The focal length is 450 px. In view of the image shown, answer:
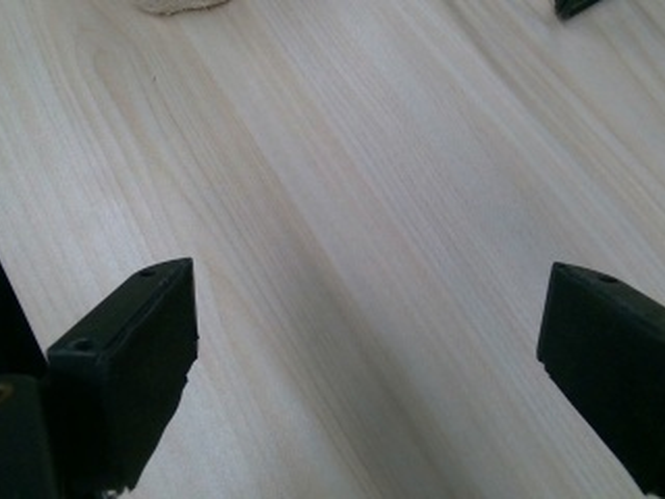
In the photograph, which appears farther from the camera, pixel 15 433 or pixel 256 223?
pixel 256 223

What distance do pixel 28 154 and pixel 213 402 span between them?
0.12 metres

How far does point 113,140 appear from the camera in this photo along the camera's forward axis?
177 millimetres

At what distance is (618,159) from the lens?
173mm

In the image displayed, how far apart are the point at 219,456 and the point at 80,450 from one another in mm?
97

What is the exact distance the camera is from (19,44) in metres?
0.19

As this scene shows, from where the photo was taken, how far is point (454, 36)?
0.18 meters

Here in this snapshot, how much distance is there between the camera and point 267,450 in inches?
6.01

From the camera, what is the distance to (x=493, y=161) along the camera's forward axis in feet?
0.57

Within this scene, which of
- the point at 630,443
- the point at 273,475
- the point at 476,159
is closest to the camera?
the point at 630,443

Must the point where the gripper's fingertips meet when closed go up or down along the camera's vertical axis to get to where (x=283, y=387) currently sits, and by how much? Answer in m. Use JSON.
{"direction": "down", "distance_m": 0.040}

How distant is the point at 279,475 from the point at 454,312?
82 mm

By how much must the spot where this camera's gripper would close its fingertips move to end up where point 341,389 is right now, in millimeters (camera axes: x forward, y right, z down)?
(44, -3, 40)

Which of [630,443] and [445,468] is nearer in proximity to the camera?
[630,443]

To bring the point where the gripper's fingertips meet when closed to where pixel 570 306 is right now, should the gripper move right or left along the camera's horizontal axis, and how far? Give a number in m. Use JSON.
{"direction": "right", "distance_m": 0.040}

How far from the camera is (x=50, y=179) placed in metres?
0.17

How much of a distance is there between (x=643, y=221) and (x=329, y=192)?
0.382 feet

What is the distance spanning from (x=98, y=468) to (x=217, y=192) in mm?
121

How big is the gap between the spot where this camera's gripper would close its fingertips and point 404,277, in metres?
0.06

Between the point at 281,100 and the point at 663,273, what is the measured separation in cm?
15.6

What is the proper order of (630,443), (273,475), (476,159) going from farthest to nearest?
(476,159)
(273,475)
(630,443)

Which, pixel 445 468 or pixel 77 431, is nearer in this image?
pixel 77 431

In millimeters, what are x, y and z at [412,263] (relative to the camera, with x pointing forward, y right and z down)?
(166, 29, 5)

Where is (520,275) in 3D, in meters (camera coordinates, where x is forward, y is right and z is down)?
(0.165, 0.068, 0.009)

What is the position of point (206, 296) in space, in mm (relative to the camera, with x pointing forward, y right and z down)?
(164, -46, 17)

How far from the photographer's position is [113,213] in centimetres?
17.1

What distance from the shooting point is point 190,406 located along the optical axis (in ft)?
0.51
